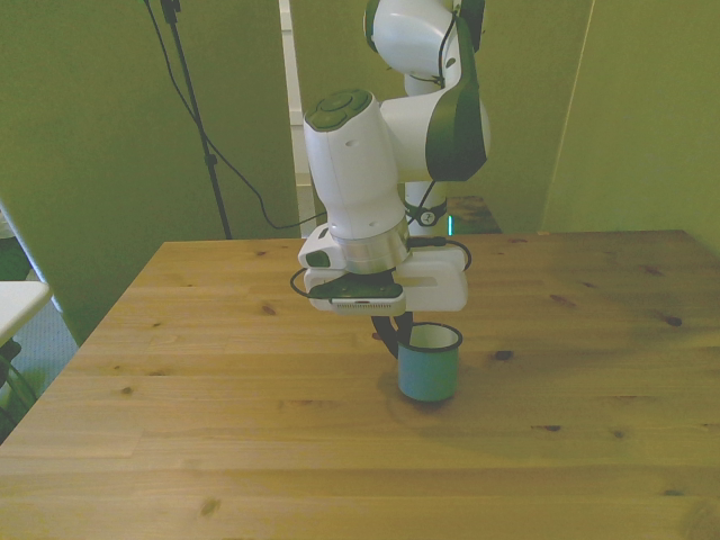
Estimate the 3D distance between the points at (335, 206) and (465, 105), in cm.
16.7
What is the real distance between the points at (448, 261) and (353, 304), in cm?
13.8
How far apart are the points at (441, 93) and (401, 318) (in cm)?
26.7
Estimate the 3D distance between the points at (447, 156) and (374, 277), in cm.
15.3
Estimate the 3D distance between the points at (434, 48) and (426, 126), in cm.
17.2
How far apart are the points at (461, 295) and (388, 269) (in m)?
0.088
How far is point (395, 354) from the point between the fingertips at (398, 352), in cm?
1.3
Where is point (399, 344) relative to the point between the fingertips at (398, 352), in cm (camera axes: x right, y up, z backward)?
-0.1, 1.5, 2.6
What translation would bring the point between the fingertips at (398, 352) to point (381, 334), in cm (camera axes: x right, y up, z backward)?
-2.5, 2.9, 2.9
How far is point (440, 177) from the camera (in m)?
0.490
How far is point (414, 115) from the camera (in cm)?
46.8
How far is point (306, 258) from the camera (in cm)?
51.5
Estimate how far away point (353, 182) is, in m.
0.426
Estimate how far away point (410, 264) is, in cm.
49.8
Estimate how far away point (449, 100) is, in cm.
45.8
